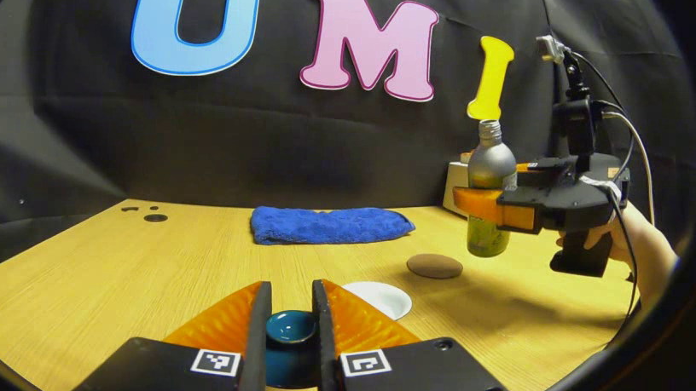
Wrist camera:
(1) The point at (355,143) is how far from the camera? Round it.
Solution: The z-distance from the camera to the point at (355,143) is 67 centimeters.
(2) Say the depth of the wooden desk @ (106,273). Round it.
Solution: The wooden desk @ (106,273) has a depth from the camera of 24 centimeters.
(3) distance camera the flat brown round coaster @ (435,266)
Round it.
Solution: From where the picture was taken, the flat brown round coaster @ (435,266) is about 44 centimeters away.
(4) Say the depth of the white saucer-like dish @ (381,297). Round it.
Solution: The z-distance from the camera to the white saucer-like dish @ (381,297) is 28 centimeters.
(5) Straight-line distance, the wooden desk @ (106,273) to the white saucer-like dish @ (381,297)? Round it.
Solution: A straight line from the wooden desk @ (106,273) to the white saucer-like dish @ (381,297) would be 35 centimeters long.
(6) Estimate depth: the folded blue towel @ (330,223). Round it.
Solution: The camera sees the folded blue towel @ (330,223) at a depth of 57 centimeters.
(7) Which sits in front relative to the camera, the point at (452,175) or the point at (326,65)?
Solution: In the depth comparison of the point at (452,175) and the point at (326,65), the closer one is the point at (326,65).
